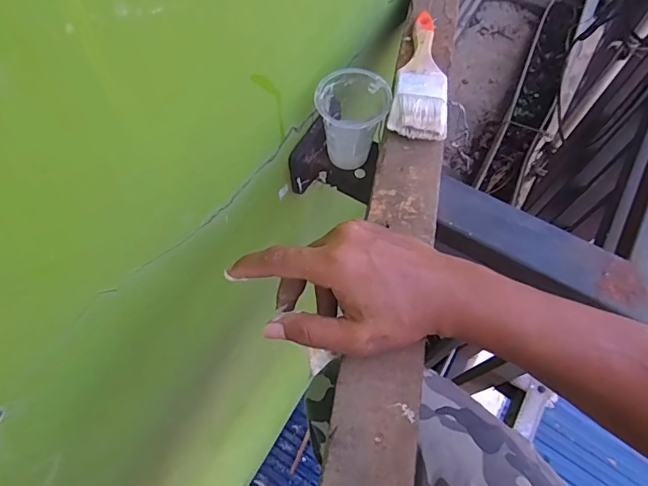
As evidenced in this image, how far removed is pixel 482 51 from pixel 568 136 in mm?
911

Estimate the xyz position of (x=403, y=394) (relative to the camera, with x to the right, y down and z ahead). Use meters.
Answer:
(0.054, 0.102, 0.314)

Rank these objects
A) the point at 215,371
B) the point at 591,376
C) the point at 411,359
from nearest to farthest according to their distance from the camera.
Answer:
1. the point at 591,376
2. the point at 411,359
3. the point at 215,371

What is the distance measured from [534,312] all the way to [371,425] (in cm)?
12.7

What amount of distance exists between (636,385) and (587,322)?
0.141 feet

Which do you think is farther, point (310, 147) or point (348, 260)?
point (310, 147)

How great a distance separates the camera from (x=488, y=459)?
0.434m

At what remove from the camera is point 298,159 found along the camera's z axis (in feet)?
1.638

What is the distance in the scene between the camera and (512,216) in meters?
0.489

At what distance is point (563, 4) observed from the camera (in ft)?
5.935

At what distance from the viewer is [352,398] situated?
31.1 cm

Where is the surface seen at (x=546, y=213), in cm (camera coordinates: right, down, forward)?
(50.4, -6.7, 104.8)

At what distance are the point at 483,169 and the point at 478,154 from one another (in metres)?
0.241

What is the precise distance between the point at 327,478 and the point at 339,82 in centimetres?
35.0

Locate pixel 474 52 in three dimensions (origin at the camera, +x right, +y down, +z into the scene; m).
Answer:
(0.655, -0.832, 2.004)

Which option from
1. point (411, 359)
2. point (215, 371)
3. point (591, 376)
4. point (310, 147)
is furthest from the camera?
point (215, 371)

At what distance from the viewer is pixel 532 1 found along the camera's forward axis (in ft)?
6.532

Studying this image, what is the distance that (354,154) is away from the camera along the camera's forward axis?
486 mm

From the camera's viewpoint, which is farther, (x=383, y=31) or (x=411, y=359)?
(x=383, y=31)

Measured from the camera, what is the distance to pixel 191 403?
684 millimetres

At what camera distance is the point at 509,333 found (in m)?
0.292

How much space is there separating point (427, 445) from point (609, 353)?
8.51 inches

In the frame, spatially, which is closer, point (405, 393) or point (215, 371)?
point (405, 393)
